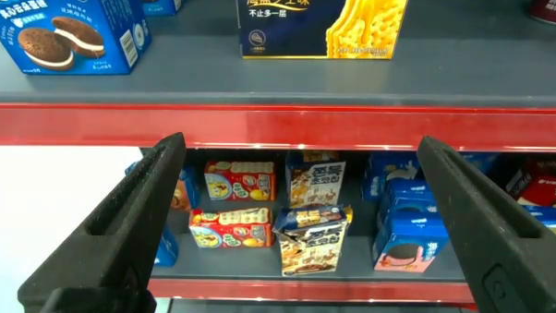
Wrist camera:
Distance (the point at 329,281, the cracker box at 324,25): 45.9 cm
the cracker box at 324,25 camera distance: 29.4 cm
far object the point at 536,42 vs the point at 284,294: the point at 284,294
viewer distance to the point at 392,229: 49.9 cm
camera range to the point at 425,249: 50.8 cm
